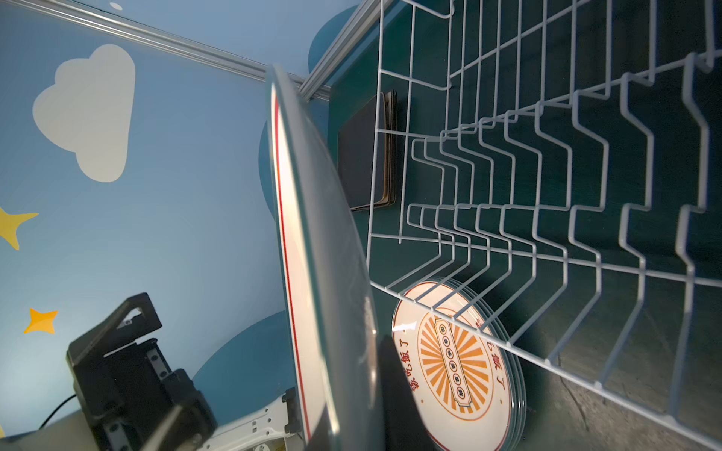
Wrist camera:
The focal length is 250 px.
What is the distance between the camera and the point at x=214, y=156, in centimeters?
73.0 centimeters
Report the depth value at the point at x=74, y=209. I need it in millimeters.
586 millimeters
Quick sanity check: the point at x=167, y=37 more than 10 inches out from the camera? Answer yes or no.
yes
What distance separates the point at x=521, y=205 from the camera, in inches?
10.9 inches
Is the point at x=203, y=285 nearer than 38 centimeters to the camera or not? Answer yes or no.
no
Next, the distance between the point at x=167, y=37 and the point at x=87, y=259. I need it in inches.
21.6 inches
